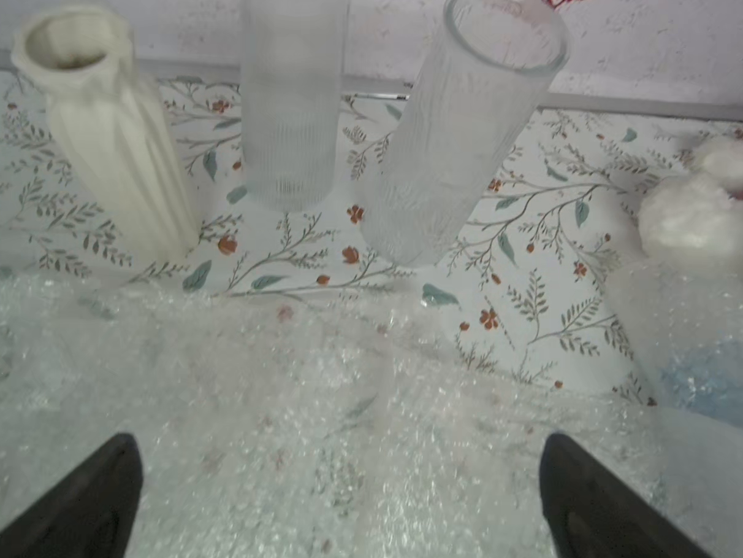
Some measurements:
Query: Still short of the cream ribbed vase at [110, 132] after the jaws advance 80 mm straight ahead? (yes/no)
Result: Yes.
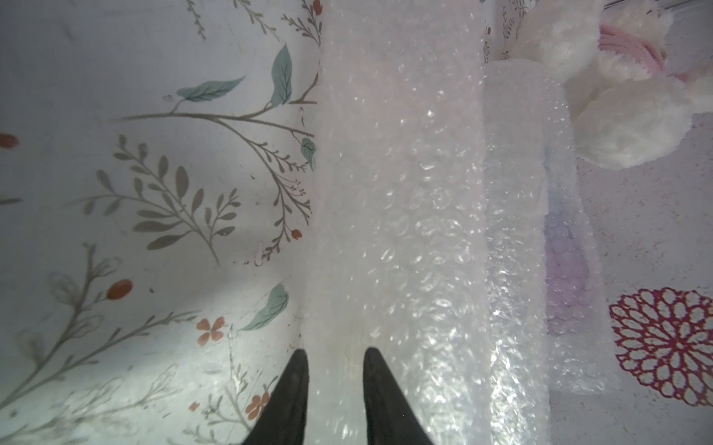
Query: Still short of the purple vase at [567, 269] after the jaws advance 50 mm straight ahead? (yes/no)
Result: Yes.
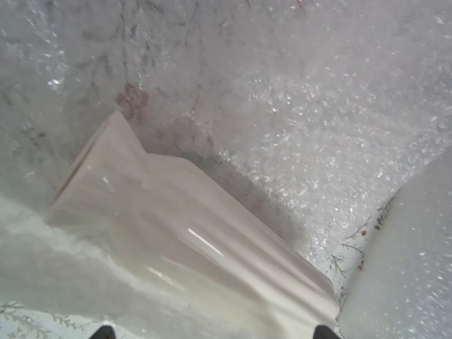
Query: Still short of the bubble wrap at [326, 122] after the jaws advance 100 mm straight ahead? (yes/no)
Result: Yes.
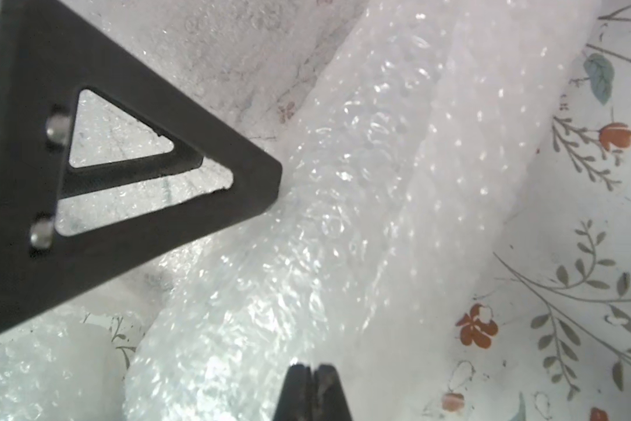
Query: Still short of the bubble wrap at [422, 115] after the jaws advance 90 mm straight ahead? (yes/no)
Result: No.
